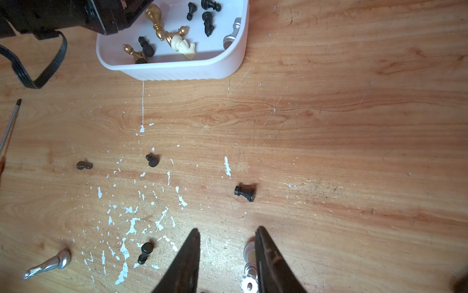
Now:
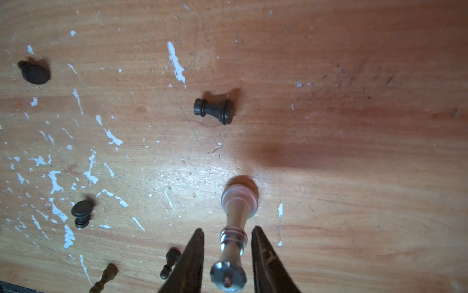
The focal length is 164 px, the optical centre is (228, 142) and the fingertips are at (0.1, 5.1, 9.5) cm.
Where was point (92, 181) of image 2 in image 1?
[158, 228]
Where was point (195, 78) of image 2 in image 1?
[236, 175]
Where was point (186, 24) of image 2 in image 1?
[235, 150]
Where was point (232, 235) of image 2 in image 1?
[252, 268]
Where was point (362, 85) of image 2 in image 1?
[322, 190]
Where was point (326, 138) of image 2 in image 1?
[306, 217]
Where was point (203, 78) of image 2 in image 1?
[240, 176]
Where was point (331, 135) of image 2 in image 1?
[309, 216]
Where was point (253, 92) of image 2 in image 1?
[266, 186]
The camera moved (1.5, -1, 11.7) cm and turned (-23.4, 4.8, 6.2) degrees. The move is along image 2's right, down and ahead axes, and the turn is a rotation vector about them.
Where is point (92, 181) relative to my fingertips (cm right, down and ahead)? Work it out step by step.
Match in image 1: (158, 228)
Lens distortion: small
Without the rotation = (158, 228) rotated by (23.4, -4.8, -6.2) degrees = (156, 163)
Disparity in x = 156 - 92 = 64 px
Pixels from centre = 156 - 228 = -72 px
Depth = (focal length * move right - pixels from centre * move ahead) / disparity = (164 * 1.5 - (-72) * 11.7) / 64 = (246 - (-842.4)) / 64 = 1088.4 / 64 = 17.0 cm
Right of the camera ≈ -14.2 cm
Down from the camera ≈ 3.7 cm
From the fingertips = (right, down, depth) - fingertips = (-14.2, 3.7, 17.0) - (0.1, 5.1, 9.5) = (-14.3, -1.4, 7.5) cm
Between the fingers? no
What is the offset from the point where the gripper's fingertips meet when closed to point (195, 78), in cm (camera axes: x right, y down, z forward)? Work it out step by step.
Match in image 1: (236, 175)
Lens distortion: small, but non-square pixels can throw off triangulation
Depth by eye ≈ 12.6 cm
Right of the camera ≈ -2.6 cm
Down from the camera ≈ -4.6 cm
From the fingertips = (right, down, depth) - fingertips = (-2.6, -4.6, 12.6) - (0.1, 5.1, 9.5) = (-2.7, -9.7, 3.1) cm
Between the fingers? no
